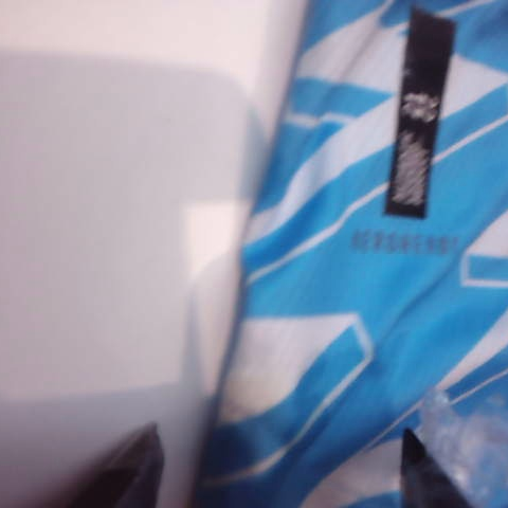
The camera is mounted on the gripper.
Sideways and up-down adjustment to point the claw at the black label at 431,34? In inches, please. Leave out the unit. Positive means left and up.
-1.5, 2.7
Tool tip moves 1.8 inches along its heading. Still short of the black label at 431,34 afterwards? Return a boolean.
true
